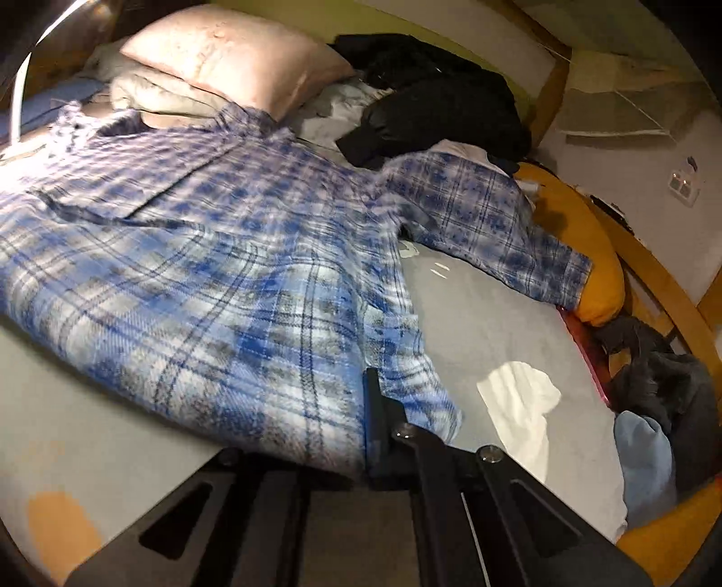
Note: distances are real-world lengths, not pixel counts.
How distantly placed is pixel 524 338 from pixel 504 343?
5.0 centimetres

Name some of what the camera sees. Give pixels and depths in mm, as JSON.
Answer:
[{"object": "orange cushion", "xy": [582, 243], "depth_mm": 449}]

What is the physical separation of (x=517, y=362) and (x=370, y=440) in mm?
192

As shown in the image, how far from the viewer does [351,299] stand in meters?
0.173

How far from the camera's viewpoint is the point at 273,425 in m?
0.084

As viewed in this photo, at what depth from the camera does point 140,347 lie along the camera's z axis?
85mm

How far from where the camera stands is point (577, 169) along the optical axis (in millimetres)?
654

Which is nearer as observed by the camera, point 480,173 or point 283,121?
point 480,173

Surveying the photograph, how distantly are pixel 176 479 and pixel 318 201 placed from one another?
0.291m

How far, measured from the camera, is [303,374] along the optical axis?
0.368ft

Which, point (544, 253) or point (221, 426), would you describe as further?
point (544, 253)

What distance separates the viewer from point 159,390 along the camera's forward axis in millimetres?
79

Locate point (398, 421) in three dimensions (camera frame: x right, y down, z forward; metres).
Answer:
(0.014, 0.041, 0.091)

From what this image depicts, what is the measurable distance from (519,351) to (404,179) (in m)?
0.293

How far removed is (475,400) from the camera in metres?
0.161

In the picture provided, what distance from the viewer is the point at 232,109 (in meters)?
0.419

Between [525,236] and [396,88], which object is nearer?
[525,236]

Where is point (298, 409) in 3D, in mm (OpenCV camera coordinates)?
(-22, 38, 95)
